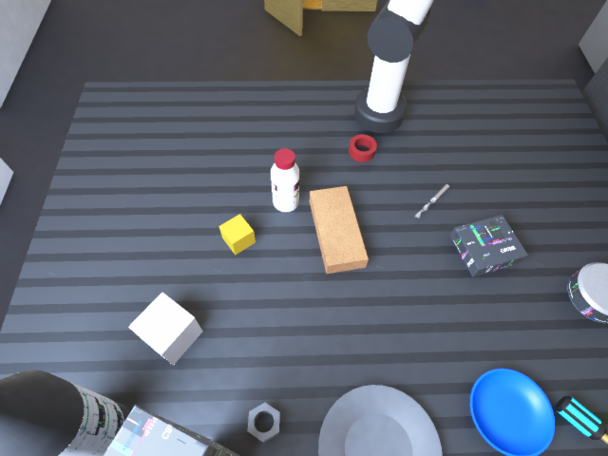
(1) I'm wondering how far the box seen at (x=487, y=245) is from the bowl seen at (x=512, y=412). I need it in cm.
Solution: 23.3 cm
(2) Does the gap between the lens and the spot at pixel (x=328, y=258) exceed 30 cm?
Solution: yes
(3) From where this photo was taken, how far away is the bowl seen at (x=512, y=412), in cm?
Solution: 54.4 cm
(4) Between the spot at pixel (x=358, y=103) and the box seen at (x=487, y=245), what's closest to the camera?
Solution: the box seen at (x=487, y=245)
(5) Give the depth of the screwdriver seen at (x=581, y=418) relative to the camera. I need it in cm.
Solution: 52.2 cm
(6) For this image, determine the depth of the spot at pixel (x=237, y=150). I need it in cm.
Solution: 76.5 cm
(7) Depth-wise, the spot at pixel (x=446, y=112) or the spot at pixel (x=334, y=241): which comes first?
Solution: the spot at pixel (x=334, y=241)
